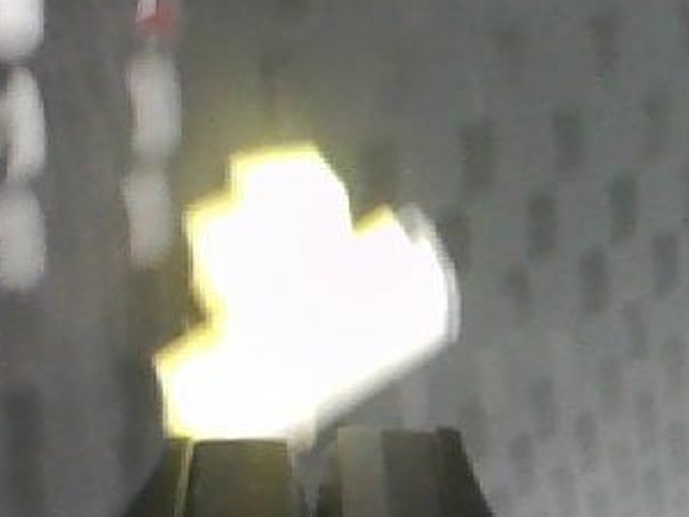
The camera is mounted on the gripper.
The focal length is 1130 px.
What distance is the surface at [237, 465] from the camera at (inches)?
The surface at [237, 465] sits about 4.1 inches away.
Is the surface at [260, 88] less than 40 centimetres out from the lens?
yes
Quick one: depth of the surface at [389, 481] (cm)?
Around 10.1 centimetres.
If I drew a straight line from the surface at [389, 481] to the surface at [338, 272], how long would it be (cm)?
Straight line: 6.2 centimetres.
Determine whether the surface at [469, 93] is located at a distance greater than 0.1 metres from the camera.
yes
